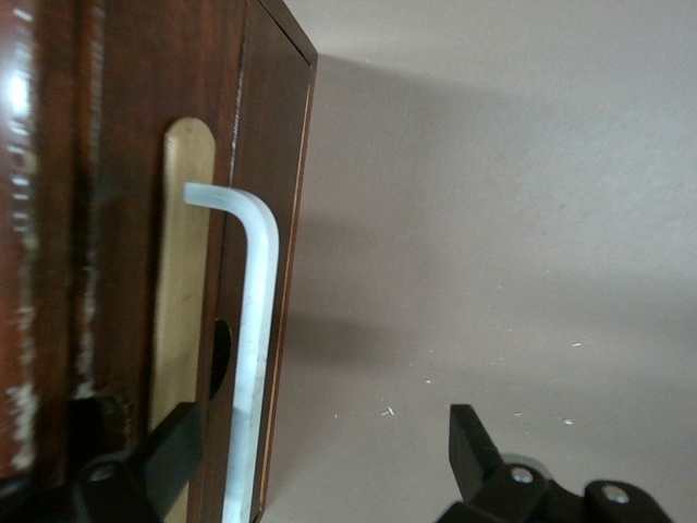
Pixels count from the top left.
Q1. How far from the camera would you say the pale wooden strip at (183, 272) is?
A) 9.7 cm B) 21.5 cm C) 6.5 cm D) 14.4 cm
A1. D

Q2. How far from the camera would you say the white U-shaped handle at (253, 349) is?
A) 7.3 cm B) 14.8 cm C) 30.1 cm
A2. B

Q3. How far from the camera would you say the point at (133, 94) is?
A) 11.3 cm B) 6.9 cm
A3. A

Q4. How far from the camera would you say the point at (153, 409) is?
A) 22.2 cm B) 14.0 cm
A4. B

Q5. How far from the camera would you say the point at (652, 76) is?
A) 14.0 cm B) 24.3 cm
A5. B

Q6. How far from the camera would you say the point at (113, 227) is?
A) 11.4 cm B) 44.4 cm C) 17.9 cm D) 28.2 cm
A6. A

